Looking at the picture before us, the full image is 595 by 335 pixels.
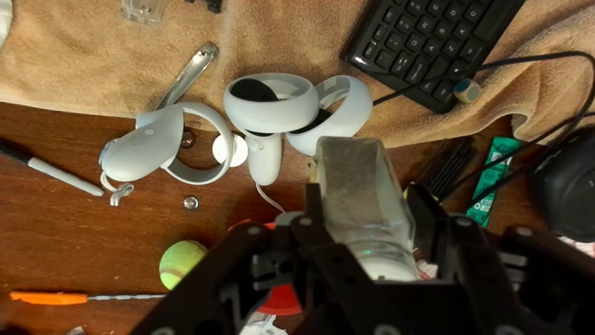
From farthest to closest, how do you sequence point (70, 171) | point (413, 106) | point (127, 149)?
point (70, 171), point (413, 106), point (127, 149)

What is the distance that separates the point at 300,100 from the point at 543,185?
1.023 feet

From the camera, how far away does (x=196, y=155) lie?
1.350ft

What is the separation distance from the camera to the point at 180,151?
40.9 centimetres

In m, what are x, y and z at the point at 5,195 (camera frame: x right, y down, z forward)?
(-0.367, 0.032, 0.425)

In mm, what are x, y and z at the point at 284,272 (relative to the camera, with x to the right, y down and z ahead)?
(-5, 36, 120)

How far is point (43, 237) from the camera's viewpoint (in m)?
0.447

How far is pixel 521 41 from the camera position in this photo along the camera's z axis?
1.197ft

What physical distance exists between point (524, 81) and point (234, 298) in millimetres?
390

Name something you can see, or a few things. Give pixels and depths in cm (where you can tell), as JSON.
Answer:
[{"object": "marker", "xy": [61, 173], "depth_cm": 40.8}, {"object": "white remote", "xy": [147, 149], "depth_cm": 30.4}, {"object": "tennis ball", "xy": [182, 264]}, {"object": "hand sanitizer", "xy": [358, 177], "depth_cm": 16.6}]

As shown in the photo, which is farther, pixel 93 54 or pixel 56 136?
pixel 56 136

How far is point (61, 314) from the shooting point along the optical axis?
0.490 m

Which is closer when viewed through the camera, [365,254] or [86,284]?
[365,254]

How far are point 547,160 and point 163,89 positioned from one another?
1.474 ft

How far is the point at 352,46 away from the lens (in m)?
0.350

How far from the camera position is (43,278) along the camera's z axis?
18.44 inches

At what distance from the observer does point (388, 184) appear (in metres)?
0.163

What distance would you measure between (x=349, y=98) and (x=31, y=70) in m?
0.342
